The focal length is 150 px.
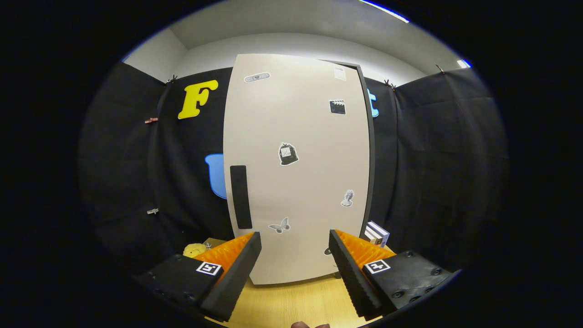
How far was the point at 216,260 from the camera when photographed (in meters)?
0.075

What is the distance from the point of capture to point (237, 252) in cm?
9.5

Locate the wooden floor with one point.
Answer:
(291, 300)

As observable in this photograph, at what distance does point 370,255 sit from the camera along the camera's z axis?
0.260 ft

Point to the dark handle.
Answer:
(240, 197)

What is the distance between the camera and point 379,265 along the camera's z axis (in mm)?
57

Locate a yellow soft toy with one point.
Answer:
(194,249)

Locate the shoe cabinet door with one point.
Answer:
(296, 169)

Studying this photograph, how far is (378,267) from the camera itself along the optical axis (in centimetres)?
5.6

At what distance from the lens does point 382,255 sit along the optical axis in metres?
0.075
